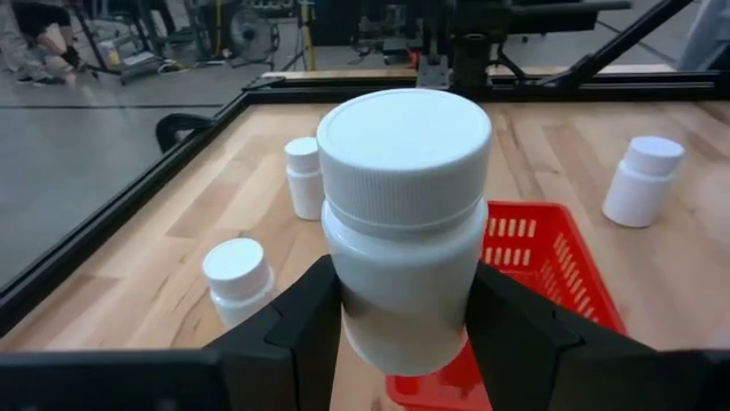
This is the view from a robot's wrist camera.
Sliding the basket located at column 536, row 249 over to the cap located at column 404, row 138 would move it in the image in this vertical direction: up.
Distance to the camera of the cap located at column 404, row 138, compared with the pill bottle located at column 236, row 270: closer.
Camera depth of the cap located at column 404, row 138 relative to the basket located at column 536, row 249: closer.
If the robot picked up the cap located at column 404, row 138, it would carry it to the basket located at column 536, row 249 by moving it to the right in the frame.
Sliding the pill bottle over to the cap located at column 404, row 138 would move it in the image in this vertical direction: up.
